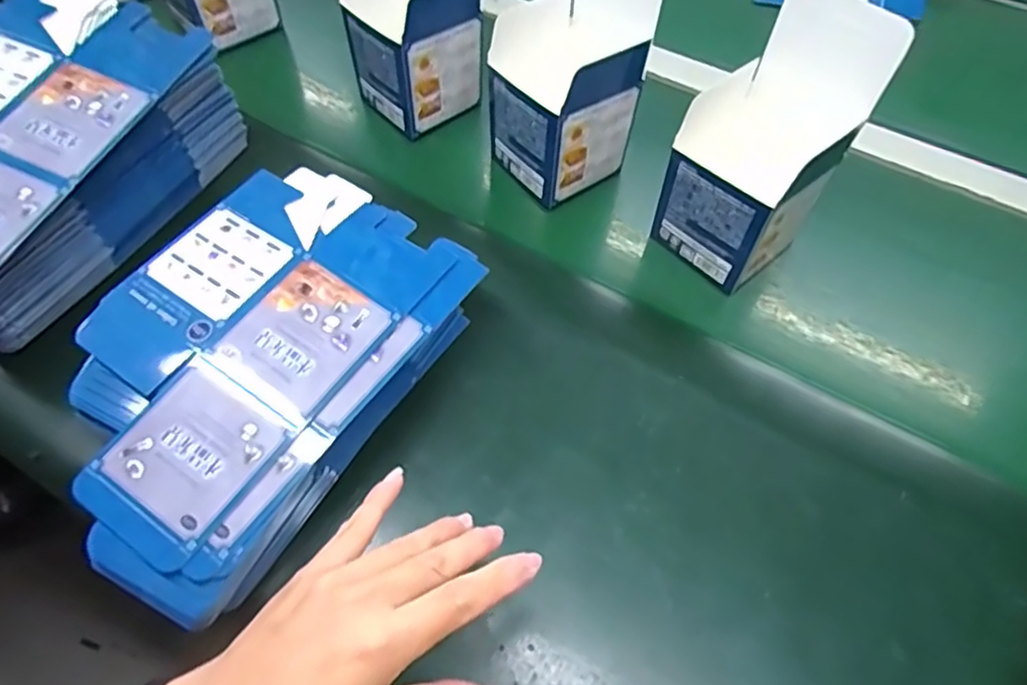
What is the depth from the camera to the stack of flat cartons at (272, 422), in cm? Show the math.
Edges: (384, 205), (91, 565)
Real span across the view ≈ 30.0 cm
Span in the image = √((384 − 91)² + (565 − 205)²) = 464 px
Focal length ≈ 650 px
Depth = focal length × real span / span in the image = 650 × 30.0 / 464 = 42.0 cm
